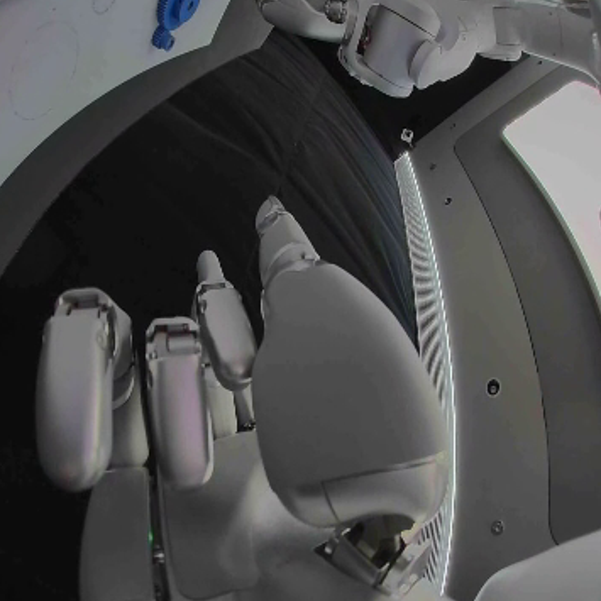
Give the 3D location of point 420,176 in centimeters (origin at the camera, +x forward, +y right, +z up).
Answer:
(249.1, 151.2, 120.1)

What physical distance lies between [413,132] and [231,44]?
3.506 meters

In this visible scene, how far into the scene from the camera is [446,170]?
7.206 ft

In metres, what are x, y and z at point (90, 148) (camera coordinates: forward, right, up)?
(0.165, -0.233, 0.140)

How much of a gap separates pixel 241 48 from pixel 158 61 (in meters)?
0.354

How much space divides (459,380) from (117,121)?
5.912ft

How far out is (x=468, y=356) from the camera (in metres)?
1.324

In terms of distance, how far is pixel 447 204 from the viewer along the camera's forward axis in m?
2.005

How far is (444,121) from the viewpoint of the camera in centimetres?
256.1

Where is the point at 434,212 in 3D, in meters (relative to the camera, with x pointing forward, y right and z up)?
(2.113, 1.403, 0.715)

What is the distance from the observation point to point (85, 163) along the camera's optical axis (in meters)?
0.168

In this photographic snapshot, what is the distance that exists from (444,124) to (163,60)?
363.8 centimetres

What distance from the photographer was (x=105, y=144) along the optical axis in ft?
0.625

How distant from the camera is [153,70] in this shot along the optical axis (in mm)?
192

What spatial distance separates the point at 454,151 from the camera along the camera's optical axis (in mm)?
2191

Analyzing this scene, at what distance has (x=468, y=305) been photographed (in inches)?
57.84
